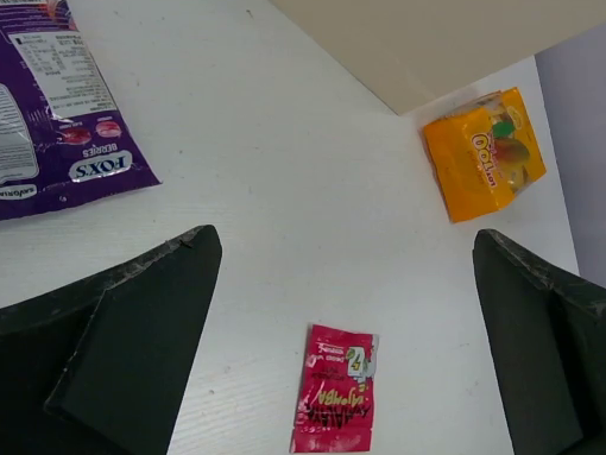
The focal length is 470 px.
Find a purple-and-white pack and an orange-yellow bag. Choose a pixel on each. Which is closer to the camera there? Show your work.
Purple-and-white pack: pixel (64, 151), depth ≈ 30.3 cm
Orange-yellow bag: pixel (484, 146), depth ≈ 57.5 cm
Comparison: 30.3 < 57.5
Answer: purple-and-white pack
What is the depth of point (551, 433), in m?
0.09
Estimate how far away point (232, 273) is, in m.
0.40
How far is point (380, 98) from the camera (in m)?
0.56
